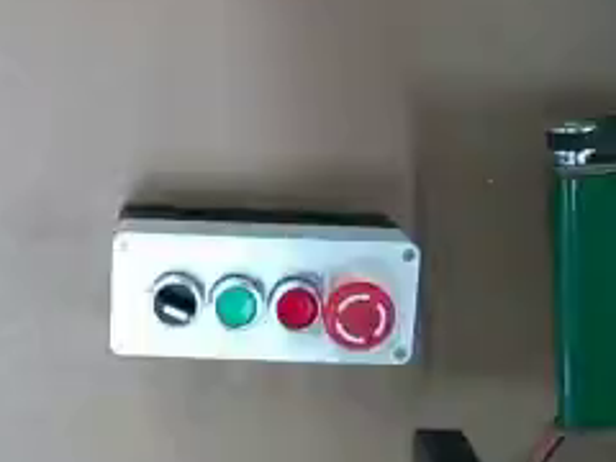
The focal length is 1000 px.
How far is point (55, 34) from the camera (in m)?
0.597
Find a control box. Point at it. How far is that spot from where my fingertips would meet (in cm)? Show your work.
Where the fingertips would meet: at (126, 445), depth ≈ 15.6 cm
Control box: at (265, 291), depth ≈ 54.9 cm
Forward = object depth - fingertip depth = 54.9 - 15.6 = 39.3 cm
Right of the fingertips ≈ 5.6 cm
Down from the fingertips ≈ 4.3 cm
Straight-line distance = sqrt(forward^2 + right^2 + down^2) = sqrt(39.3^2 + 5.6^2 + 4.3^2) = 39.9 cm
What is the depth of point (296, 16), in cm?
59.8
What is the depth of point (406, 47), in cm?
60.1
